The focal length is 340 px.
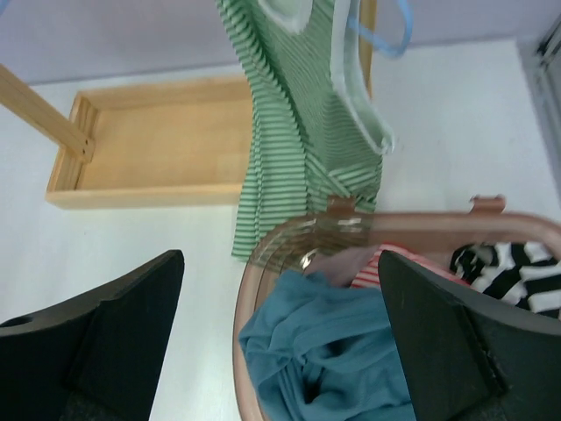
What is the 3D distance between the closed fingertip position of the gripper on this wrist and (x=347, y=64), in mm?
178

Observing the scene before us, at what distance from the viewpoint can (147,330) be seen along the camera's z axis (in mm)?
112

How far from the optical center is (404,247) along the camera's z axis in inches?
18.05

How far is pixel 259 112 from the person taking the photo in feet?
1.655

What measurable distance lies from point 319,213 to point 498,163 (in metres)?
0.322

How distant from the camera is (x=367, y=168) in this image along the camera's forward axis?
466 millimetres

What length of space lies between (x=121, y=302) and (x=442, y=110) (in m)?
0.630

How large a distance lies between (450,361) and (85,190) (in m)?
0.637

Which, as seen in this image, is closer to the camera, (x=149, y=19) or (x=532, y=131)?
(x=532, y=131)

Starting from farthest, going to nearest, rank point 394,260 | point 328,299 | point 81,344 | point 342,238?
point 342,238 > point 328,299 > point 394,260 > point 81,344

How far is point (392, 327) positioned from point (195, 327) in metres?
0.451

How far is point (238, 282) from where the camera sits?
54.1 cm

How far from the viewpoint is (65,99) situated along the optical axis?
0.748m

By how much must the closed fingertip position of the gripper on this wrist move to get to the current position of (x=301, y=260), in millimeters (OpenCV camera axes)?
(28, 50, 360)

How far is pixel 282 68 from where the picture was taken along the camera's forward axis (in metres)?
0.406

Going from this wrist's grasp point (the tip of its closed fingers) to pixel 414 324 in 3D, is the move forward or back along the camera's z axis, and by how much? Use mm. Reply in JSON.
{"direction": "back", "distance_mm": 38}

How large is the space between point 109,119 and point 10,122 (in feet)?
0.810

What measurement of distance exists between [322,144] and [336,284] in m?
0.179

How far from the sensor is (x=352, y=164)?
1.476 feet

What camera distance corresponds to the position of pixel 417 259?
1.408ft

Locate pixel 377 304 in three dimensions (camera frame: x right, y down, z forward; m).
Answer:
(0.097, 0.093, 0.354)

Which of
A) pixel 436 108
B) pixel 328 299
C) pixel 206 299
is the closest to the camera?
pixel 328 299

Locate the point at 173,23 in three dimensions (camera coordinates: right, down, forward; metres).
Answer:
(-0.203, -0.349, 0.622)

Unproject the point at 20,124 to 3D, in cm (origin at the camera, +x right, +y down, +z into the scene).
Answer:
(-57.6, -19.7, 74.2)

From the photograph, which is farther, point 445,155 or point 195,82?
point 195,82

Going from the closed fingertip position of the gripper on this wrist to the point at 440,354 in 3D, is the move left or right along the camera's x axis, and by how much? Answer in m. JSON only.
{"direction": "right", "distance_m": 0.045}
